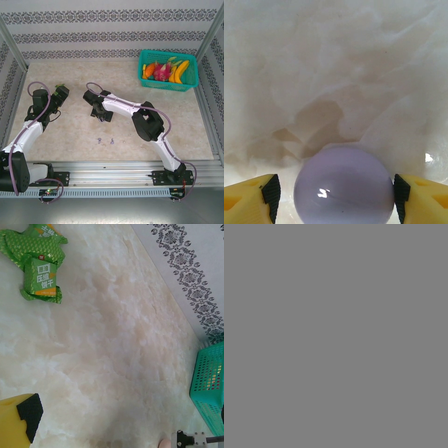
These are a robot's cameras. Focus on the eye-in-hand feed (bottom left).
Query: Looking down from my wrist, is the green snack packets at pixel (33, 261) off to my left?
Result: Yes.
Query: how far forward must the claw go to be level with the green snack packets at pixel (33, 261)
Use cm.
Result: 15.6 cm.
